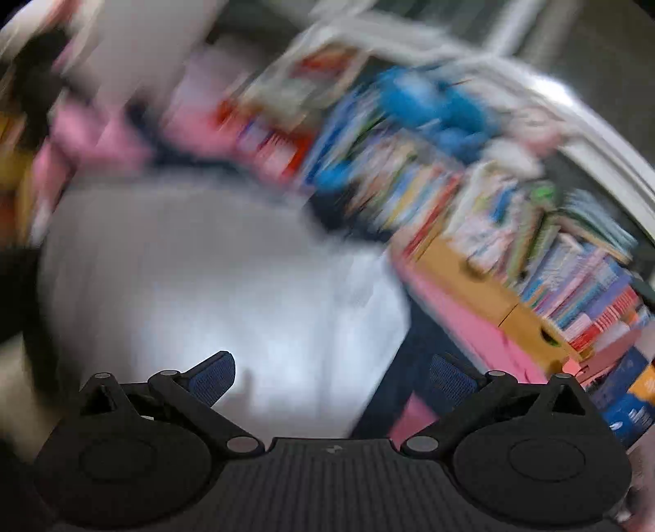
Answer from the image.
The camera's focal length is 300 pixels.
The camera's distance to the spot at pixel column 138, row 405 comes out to 7 cm.
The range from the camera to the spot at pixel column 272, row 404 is 17 cm.
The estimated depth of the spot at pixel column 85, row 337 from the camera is 14 cm.
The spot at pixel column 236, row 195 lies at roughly 39 cm from the camera.
